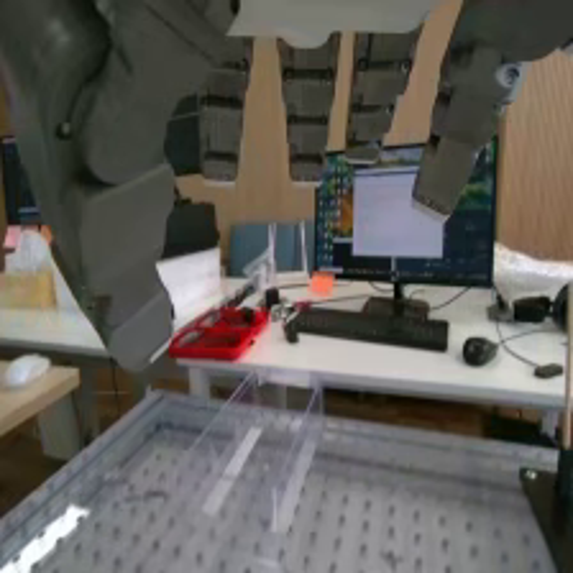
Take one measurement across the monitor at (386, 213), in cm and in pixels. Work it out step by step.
Physical size ≈ 53.9 cm
Endpoints: (315, 213), (494, 213)
Size in the image = 494 - 315 = 179 px
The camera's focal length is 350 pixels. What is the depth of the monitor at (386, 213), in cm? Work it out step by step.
Depth = focal length · physical size / size in the image = 350 · 53.9 / 179 = 105.4 cm
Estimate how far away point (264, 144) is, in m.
2.968
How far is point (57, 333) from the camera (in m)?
1.080
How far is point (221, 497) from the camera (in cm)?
38.8
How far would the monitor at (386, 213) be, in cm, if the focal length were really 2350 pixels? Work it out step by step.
Depth = focal length · physical size / size in the image = 2350 · 53.9 / 179 = 707.6 cm
